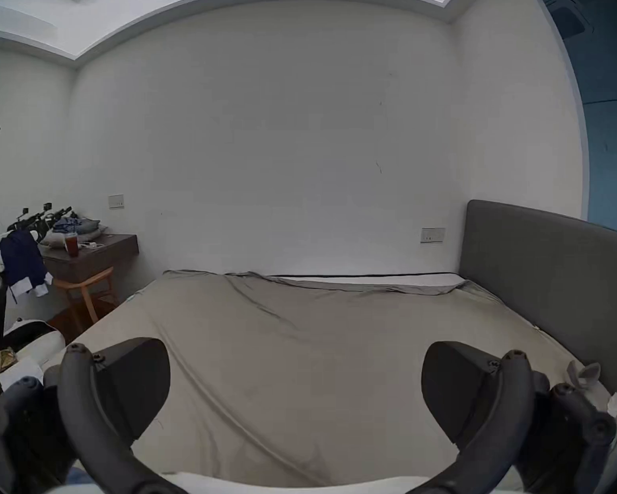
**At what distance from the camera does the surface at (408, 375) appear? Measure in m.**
0.594m

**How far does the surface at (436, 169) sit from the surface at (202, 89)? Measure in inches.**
60.0in

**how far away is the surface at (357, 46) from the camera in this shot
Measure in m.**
0.982m

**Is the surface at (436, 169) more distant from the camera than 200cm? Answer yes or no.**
no

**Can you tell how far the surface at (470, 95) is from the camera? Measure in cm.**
102.1cm

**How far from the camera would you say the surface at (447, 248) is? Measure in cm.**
134.7cm

